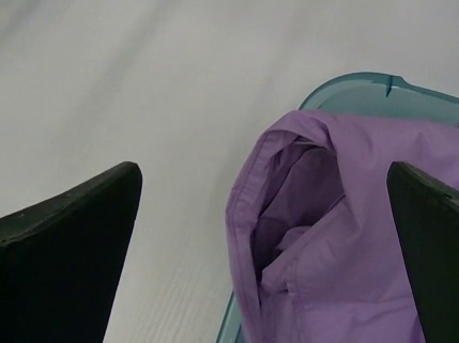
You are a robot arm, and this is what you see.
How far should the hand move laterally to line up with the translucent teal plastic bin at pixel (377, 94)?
right 0.103 m

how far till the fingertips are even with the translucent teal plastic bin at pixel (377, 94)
0.192 m

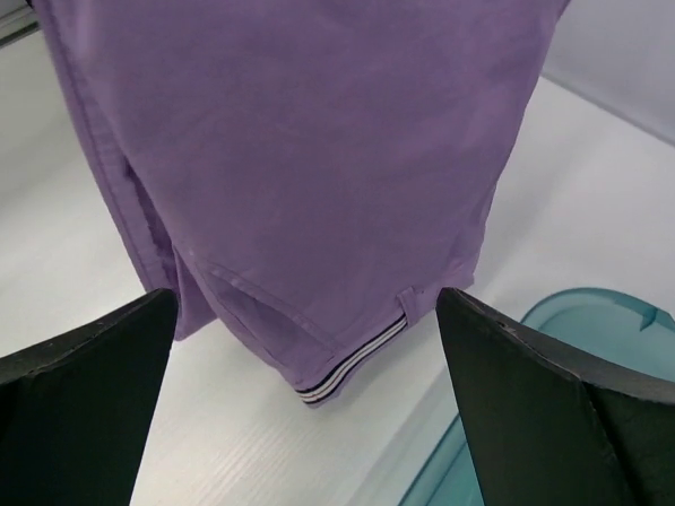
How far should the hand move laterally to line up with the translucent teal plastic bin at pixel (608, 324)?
right 0.237 m

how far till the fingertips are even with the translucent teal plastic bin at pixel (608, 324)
0.091 m

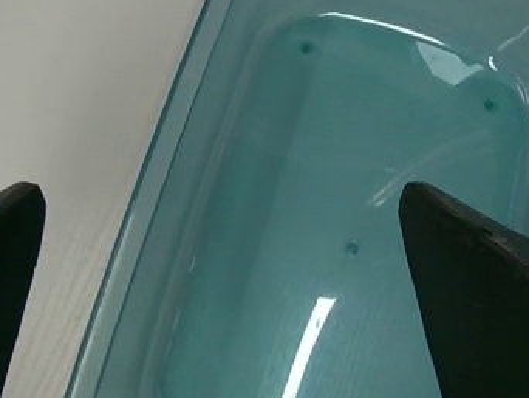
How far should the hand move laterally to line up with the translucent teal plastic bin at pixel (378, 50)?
right 0.101 m

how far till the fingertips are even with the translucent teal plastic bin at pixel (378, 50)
0.215 m

